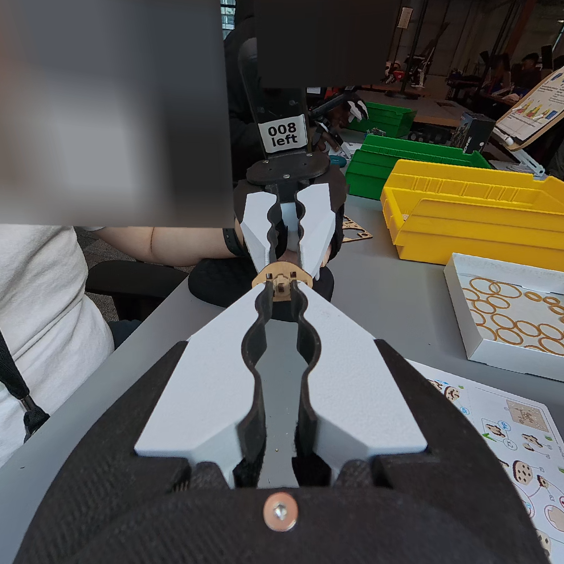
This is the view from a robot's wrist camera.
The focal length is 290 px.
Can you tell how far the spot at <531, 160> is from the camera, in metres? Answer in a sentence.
The depth of the spot at <531, 160> is 1.000 m.
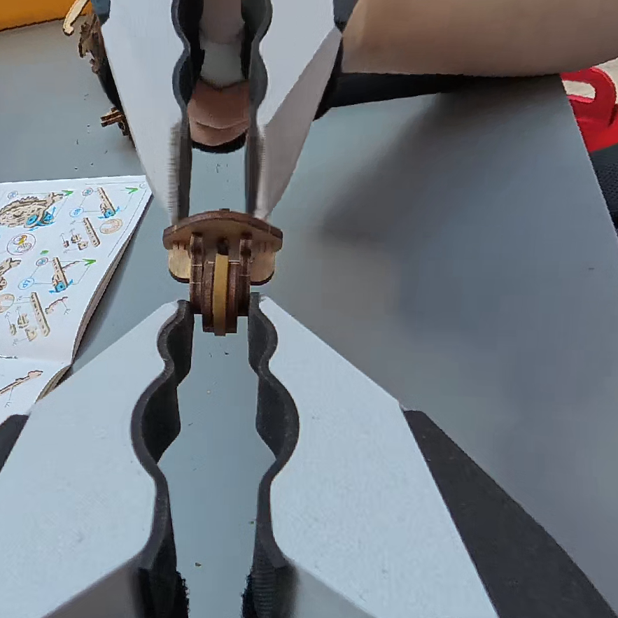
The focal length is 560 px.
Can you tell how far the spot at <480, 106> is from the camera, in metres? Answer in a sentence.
The depth of the spot at <480, 106> is 0.369 m.
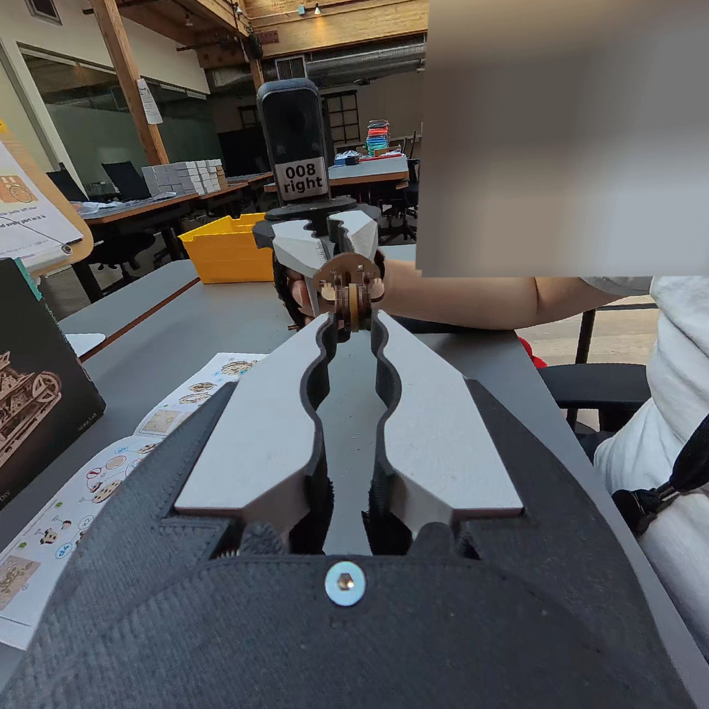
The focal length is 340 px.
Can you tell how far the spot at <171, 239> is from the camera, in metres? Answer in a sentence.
The depth of the spot at <171, 239> is 3.095 m.
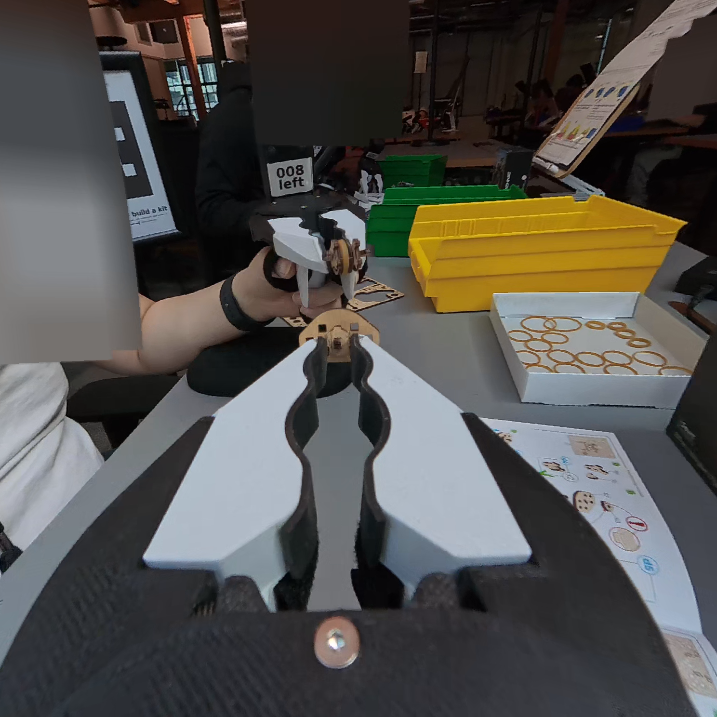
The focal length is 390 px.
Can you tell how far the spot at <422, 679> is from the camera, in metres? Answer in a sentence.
The depth of the spot at <422, 679> is 0.046 m.
